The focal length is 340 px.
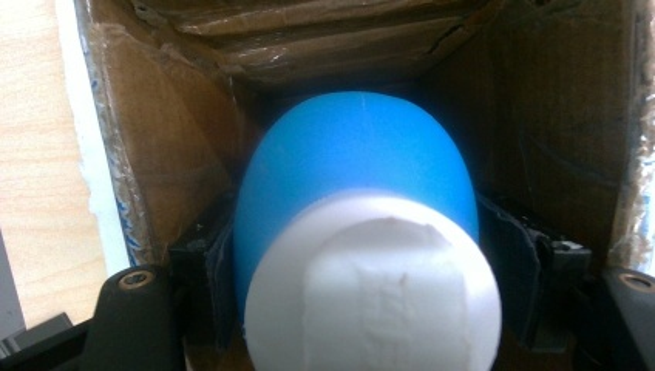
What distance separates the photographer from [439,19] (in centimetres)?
11.1

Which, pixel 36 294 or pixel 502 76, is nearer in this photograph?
pixel 502 76

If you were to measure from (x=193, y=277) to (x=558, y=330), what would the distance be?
7.6cm

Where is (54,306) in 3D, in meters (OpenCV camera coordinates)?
(-0.215, 0.095, 0.262)

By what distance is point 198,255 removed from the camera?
0.07 meters

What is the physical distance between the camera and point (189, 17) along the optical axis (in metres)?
0.09

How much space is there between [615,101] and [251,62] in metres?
0.10

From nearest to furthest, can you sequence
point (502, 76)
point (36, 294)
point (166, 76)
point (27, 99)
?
point (166, 76) < point (502, 76) < point (27, 99) < point (36, 294)

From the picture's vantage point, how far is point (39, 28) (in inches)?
9.11

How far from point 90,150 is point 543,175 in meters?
0.27

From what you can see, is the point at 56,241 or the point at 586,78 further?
the point at 56,241

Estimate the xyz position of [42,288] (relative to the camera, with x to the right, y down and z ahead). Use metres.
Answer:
(-0.223, 0.080, 0.260)

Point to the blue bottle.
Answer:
(356,166)

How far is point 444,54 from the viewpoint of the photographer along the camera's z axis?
136 millimetres

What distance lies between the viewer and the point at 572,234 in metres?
0.07

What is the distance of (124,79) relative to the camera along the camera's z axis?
67 millimetres

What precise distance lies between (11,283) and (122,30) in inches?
11.86

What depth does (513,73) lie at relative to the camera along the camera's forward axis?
9.9 cm
